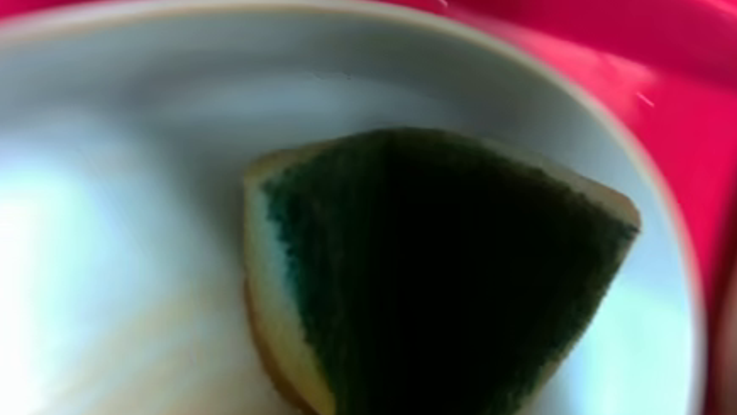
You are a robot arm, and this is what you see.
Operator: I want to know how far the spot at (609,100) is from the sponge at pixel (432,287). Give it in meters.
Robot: That's roughly 0.073 m.
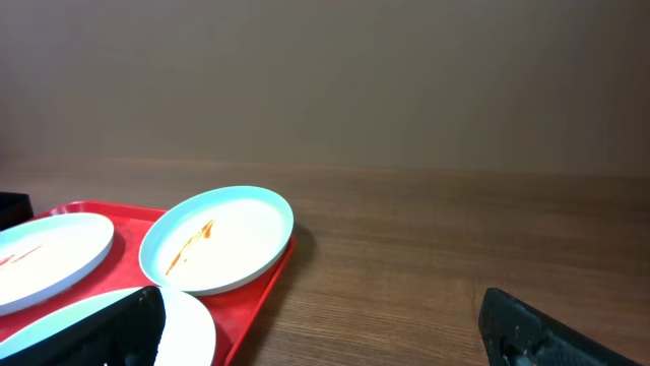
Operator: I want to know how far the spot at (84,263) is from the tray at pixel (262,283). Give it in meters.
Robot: That's roughly 0.205 m.
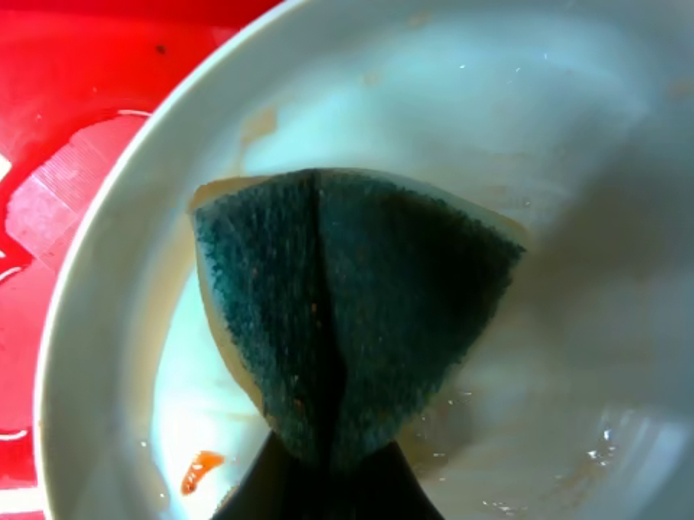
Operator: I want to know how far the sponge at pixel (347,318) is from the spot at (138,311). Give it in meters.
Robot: That's roughly 0.048 m.
